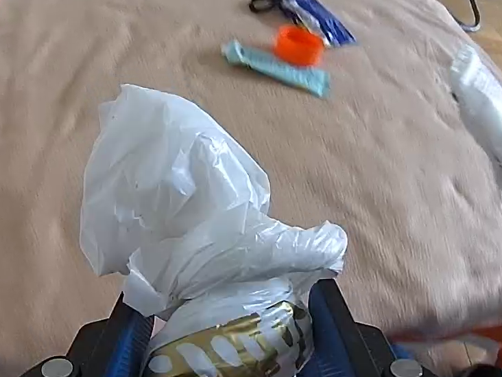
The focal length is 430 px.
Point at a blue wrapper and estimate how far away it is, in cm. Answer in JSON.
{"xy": [313, 80], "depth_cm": 39.2}
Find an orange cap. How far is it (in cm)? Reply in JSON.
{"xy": [297, 46], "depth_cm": 38.2}
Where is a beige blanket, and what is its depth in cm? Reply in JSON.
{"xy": [0, 288], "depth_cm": 23.6}
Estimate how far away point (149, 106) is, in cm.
10.2
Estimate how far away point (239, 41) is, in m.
0.417
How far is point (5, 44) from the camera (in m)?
0.375
